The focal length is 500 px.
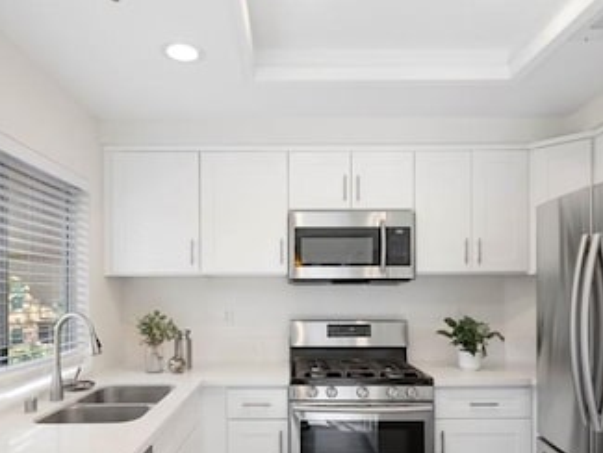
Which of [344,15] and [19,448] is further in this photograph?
[344,15]

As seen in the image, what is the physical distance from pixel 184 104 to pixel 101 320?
1.33 meters

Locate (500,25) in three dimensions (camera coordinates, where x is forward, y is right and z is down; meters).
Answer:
(2.41, 0.89, -0.88)

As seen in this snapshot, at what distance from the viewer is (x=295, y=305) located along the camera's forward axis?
3286 millimetres

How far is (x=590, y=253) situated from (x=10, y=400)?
2290 mm

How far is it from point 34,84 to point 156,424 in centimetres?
160

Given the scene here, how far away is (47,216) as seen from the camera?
8.40 ft

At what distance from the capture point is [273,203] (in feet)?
10.1

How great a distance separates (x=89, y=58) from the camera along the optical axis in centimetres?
233

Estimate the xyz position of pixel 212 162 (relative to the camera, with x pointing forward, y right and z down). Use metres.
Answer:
(3.11, -0.54, -0.37)

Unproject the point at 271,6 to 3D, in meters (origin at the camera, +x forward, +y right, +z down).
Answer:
(2.23, -0.13, -0.89)

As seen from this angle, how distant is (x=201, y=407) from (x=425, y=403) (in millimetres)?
1202

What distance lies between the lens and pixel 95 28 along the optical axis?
206cm

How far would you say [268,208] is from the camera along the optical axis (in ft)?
10.1

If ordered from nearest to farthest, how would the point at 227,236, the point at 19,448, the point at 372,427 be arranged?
the point at 19,448
the point at 372,427
the point at 227,236

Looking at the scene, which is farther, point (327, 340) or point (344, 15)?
point (327, 340)

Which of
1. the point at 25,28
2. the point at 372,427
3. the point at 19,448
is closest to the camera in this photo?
the point at 19,448

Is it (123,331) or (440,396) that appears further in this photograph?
(123,331)

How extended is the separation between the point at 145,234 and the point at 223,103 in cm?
90

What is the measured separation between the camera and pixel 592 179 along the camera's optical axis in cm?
282

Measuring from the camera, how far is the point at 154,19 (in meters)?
2.00

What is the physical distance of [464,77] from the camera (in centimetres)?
266

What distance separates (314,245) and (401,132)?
2.97ft
